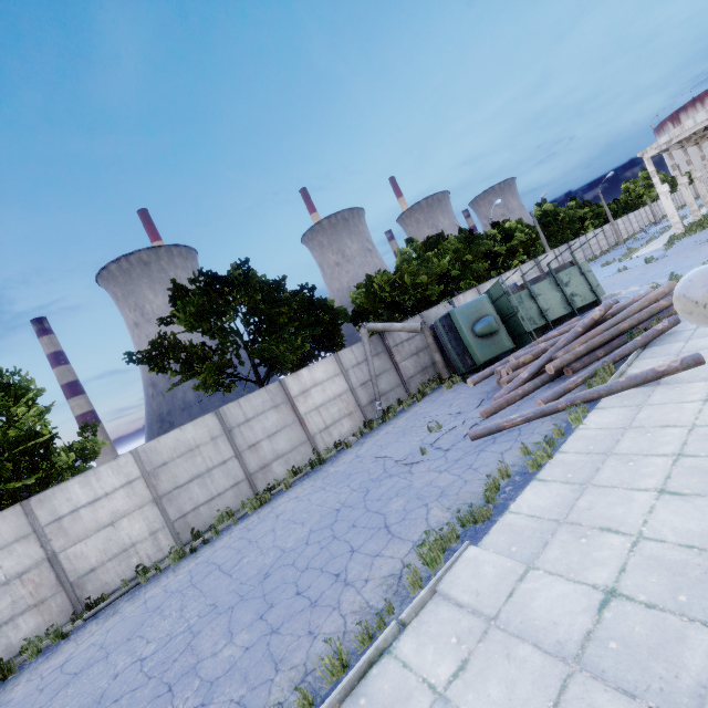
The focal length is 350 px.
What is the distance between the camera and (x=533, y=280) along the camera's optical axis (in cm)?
1834

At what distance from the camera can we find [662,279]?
1859 centimetres

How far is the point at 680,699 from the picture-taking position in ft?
9.75

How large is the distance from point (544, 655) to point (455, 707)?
109 centimetres

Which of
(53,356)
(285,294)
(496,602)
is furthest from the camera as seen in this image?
(53,356)

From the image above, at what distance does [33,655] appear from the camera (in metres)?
9.06

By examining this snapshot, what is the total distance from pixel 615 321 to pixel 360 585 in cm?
1159

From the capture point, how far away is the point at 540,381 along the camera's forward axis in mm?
11188

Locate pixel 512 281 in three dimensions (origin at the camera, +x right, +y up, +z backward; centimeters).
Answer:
(1123, 513, -2505)

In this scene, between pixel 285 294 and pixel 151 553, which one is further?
pixel 285 294

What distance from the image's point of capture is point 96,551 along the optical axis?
10898 millimetres

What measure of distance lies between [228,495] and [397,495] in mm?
7378

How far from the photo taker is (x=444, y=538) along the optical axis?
20.0ft

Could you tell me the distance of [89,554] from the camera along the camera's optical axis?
1079 cm

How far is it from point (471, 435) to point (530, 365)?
4.11 metres

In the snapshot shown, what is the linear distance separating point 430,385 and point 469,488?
10174 millimetres

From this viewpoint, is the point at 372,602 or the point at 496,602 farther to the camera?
the point at 372,602

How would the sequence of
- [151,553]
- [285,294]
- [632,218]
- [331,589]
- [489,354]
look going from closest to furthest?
[331,589] < [151,553] < [489,354] < [285,294] < [632,218]

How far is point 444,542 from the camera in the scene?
6.09 meters

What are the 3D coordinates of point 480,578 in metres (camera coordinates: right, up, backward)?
(1.81, -3.20, -5.06)

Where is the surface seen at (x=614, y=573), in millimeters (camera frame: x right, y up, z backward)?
(3159, -2663, -4293)

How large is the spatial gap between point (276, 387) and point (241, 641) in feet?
31.6

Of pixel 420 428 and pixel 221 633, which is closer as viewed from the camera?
pixel 221 633
